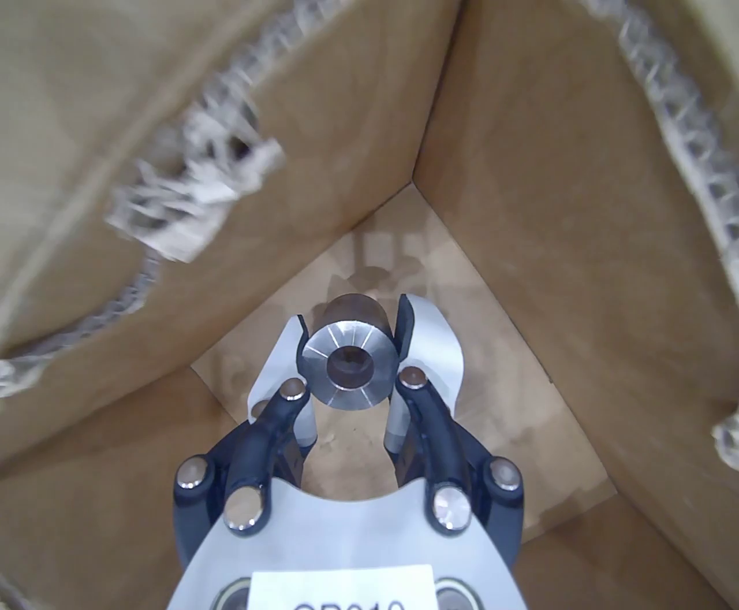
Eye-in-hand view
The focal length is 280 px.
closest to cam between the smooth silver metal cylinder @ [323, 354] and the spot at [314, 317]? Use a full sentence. Of the smooth silver metal cylinder @ [323, 354] and the spot at [314, 317], the lower depth value goes to the smooth silver metal cylinder @ [323, 354].
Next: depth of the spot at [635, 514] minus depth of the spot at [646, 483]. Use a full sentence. Along the optical axis, the spot at [635, 514] is offset behind the spot at [646, 483] by 0.038 meters.
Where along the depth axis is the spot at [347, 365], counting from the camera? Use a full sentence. From the lens, the spot at [347, 365] is about 0.108 meters away.
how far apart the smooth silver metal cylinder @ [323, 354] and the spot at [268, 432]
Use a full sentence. Measured in 3D, the distance from the smooth silver metal cylinder @ [323, 354] to the spot at [268, 432] is 0.036 meters.
